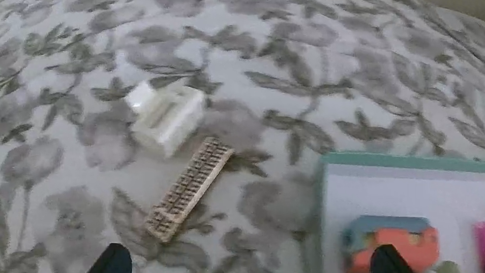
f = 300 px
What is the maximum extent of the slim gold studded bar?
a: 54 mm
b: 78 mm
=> b
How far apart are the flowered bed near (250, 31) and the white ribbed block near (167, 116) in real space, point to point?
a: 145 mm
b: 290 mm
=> a
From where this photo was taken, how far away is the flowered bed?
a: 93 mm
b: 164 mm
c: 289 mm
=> c
